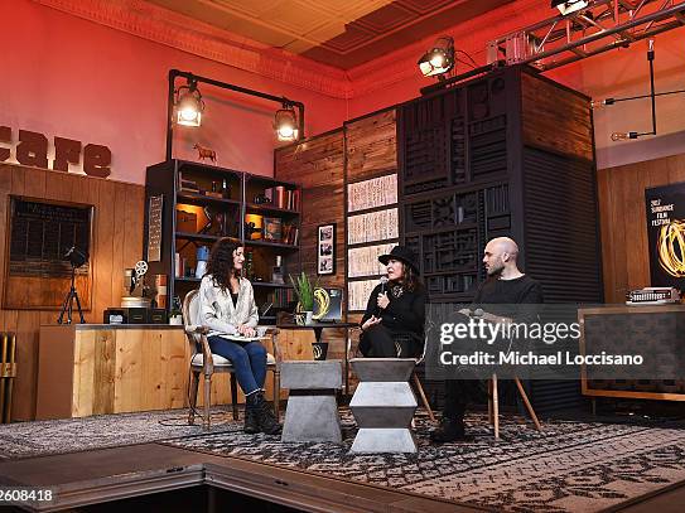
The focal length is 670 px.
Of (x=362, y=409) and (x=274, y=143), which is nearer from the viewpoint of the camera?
(x=362, y=409)

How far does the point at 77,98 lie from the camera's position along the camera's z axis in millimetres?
6829

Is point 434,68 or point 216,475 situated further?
point 434,68

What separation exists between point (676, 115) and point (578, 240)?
1419 mm

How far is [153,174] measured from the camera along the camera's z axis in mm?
7179

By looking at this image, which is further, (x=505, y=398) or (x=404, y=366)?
(x=505, y=398)

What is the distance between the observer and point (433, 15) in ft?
25.2

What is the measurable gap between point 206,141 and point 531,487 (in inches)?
241

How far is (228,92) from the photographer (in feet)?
26.7

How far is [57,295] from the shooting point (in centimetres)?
648

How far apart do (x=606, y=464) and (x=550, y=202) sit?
3222 millimetres

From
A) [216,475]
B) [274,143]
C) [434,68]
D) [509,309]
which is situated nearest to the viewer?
[216,475]

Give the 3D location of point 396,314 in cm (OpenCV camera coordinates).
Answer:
(38, 41, 465)

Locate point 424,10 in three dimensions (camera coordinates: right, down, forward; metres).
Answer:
(0.94, -2.81, 7.59)

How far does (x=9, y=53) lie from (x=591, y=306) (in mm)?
5857

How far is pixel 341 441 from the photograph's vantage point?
399cm

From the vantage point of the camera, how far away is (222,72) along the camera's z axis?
811cm

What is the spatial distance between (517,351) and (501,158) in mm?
2207

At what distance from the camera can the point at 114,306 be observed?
686 centimetres

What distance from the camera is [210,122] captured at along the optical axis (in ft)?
26.0

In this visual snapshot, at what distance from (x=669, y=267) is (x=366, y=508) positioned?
4.50 metres

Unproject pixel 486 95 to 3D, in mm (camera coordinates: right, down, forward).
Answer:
(1328, -1491, 6115)

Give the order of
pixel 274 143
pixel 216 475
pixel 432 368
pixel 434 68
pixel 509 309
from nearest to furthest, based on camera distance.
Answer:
pixel 216 475 → pixel 509 309 → pixel 432 368 → pixel 434 68 → pixel 274 143
